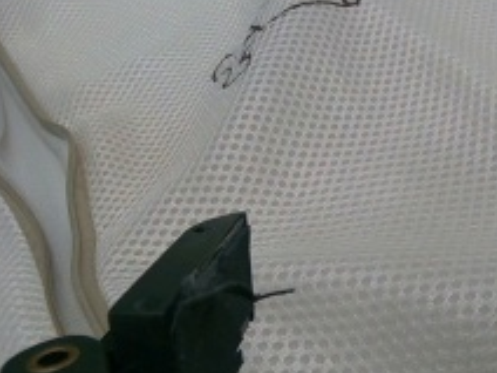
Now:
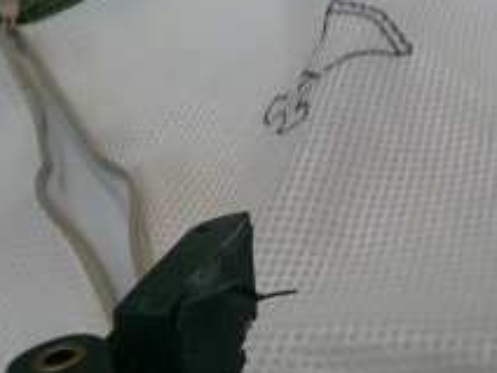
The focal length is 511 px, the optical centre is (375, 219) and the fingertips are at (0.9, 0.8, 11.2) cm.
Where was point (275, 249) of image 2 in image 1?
[212, 198]
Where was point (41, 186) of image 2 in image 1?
out of view
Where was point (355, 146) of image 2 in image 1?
[298, 94]
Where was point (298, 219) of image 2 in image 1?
[237, 167]
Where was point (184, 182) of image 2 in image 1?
[127, 140]
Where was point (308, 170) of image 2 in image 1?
[247, 118]
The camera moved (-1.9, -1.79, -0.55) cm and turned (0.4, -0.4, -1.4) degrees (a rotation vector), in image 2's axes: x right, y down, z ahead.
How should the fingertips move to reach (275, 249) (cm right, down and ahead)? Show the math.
Match in image 1: (212, 198)
Lens distortion: small
Corrected for the turn = (212, 198) rotated by (-0.4, 0.4, 1.4) degrees = (216, 198)
Disparity in x = 216 - 275 = -59 px
Pixels from centre = 216 - 375 = -159 px
Depth = (focal length · move right - pixels from centre · move ahead) / disparity = (511 · (-1.9) - (-159) · (-0.55)) / (-59) = (-970.9 - 87.45) / (-59) = -1058.35 / (-59) = 17.9 cm
Right of the camera = (x - centre x) · depth / focal length = (275 - 375) · 17.9 / 511 = -3.5 cm
Down from the camera = (y - centre y) · depth / focal length = (249 - 219) · 17.9 / 511 = 1.1 cm
Offset = (right, down, depth) - fingertips = (-3.5, 1.1, 17.9) - (0.9, 0.8, 11.2) = (-4.4, 0.3, 6.7) cm
Between the fingers? no
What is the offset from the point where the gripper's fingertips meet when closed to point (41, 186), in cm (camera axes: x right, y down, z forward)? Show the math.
Match in image 1: out of view, so can't triangulate
Depth ≈ 21.4 cm
Right of the camera ≈ -14.2 cm
Down from the camera ≈ -1.4 cm
Offset = (right, down, depth) - fingertips = (-14.2, -1.4, 21.4) - (0.9, 0.8, 11.2) = (-15.1, -2.2, 10.2) cm
Between the fingers? no
